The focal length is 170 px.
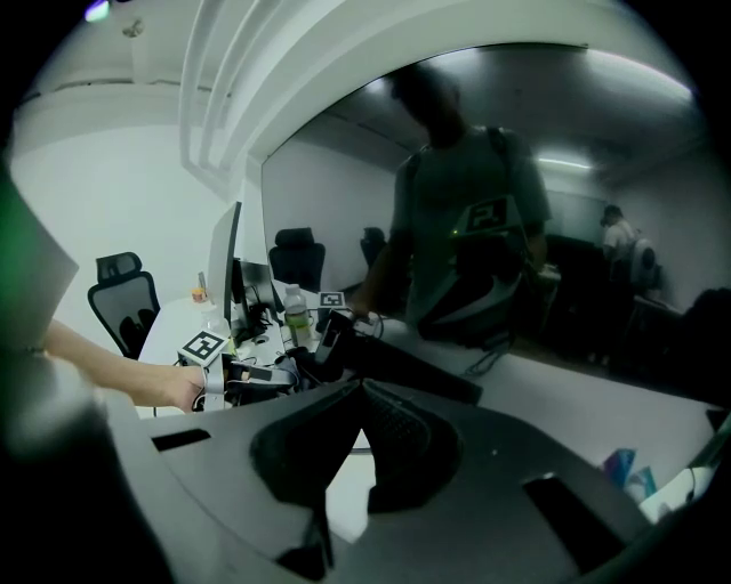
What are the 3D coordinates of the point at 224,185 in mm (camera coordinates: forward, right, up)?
(1349, -1496, 1168)

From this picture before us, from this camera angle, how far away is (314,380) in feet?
0.884

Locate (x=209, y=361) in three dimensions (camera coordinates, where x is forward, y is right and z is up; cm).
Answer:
(18.7, -22.0, -9.4)

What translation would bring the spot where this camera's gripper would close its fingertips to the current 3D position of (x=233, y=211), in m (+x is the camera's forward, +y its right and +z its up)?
(0.231, -0.313, 0.256)

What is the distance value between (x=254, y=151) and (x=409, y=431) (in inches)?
61.43

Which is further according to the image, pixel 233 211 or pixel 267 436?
pixel 233 211

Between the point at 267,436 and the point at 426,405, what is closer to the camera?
the point at 267,436

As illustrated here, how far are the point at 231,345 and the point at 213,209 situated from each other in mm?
1888

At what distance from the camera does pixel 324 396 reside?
0.259ft

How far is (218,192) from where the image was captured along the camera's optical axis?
133.0 centimetres

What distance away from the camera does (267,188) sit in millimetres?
216

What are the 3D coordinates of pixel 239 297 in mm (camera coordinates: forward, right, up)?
(543, -454, -8)

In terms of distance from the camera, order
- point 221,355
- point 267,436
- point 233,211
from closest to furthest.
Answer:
point 267,436 → point 221,355 → point 233,211

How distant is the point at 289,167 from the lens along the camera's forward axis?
17.7cm

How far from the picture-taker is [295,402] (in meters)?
0.071

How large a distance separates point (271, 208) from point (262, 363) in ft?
1.394

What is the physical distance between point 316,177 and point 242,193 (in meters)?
1.325

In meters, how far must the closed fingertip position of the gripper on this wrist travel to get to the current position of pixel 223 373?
0.221

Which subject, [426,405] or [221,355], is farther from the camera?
[221,355]

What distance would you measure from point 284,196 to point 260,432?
0.810ft

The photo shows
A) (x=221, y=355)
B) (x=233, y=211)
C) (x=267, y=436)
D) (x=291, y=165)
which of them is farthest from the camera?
(x=233, y=211)

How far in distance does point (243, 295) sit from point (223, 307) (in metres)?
0.217

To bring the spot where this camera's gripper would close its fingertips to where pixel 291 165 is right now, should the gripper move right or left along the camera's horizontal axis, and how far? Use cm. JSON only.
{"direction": "left", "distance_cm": 8.3}

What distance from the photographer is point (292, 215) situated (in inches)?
7.88

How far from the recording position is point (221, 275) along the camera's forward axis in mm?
385

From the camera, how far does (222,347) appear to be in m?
0.218

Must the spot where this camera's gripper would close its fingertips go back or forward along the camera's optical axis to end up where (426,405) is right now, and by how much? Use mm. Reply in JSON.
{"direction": "back", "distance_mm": 36}
